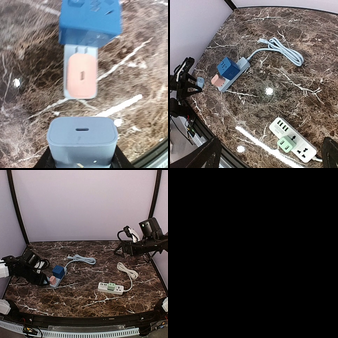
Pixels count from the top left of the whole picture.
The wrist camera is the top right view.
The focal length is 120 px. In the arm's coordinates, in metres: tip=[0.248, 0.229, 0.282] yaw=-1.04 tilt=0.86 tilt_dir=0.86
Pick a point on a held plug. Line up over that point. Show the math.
Held plug: pixel (200, 82)
Where the gripper would land: (304, 131)
Offset right in the picture ≈ -0.348 m
Offset up in the picture ≈ 0.162 m
Picture right, in the arm's axes = (cos(yaw), sin(yaw)) = (cos(-1.04), sin(-1.04)) = (0.506, -0.862)
Picture up, in the arm's axes = (-sin(yaw), cos(yaw)) = (0.862, 0.506)
Move = offset right × picture right + offset up × picture up = -0.348 × (0.506, -0.862) + 0.162 × (0.862, 0.506) = (-0.036, 0.382) m
Goal = tip + move = (0.248, 0.229) + (-0.036, 0.382) = (0.212, 0.611) m
Distance to move = √((-0.036)² + 0.382²) = 0.384 m
Lined up before the move (within 0.02 m)? 0.384 ≥ 0.02, so no
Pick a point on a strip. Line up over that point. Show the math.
Strip: pixel (242, 64)
Where the gripper would land: (304, 131)
Offset right in the picture ≈ -0.218 m
Offset up in the picture ≈ 0.253 m
Picture right, in the arm's axes = (cos(yaw), sin(yaw)) = (cos(-1.04), sin(-1.04)) = (0.506, -0.862)
Picture up, in the arm's axes = (-sin(yaw), cos(yaw)) = (0.862, 0.506)
Move = offset right × picture right + offset up × picture up = -0.218 × (0.506, -0.862) + 0.253 × (0.862, 0.506) = (0.108, 0.316) m
Goal = tip + move = (0.248, 0.229) + (0.108, 0.316) = (0.356, 0.545) m
Distance to move = √(0.108² + 0.316²) = 0.334 m
Lined up before the move (within 0.02 m)? 0.334 ≥ 0.02, so no
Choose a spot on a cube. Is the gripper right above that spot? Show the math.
Cube: pixel (226, 68)
Where the gripper would land: (304, 131)
Offset right in the picture ≈ -0.245 m
Offset up in the picture ≈ 0.215 m
Picture right, in the arm's axes = (cos(yaw), sin(yaw)) = (cos(-1.04), sin(-1.04)) = (0.506, -0.862)
Picture up, in the arm's axes = (-sin(yaw), cos(yaw)) = (0.862, 0.506)
Move = offset right × picture right + offset up × picture up = -0.245 × (0.506, -0.862) + 0.215 × (0.862, 0.506) = (0.061, 0.320) m
Goal = tip + move = (0.248, 0.229) + (0.061, 0.320) = (0.309, 0.549) m
Distance to move = √(0.061² + 0.320²) = 0.326 m
Lined up (within 0.02 m)? 0.326 ≥ 0.02, so no
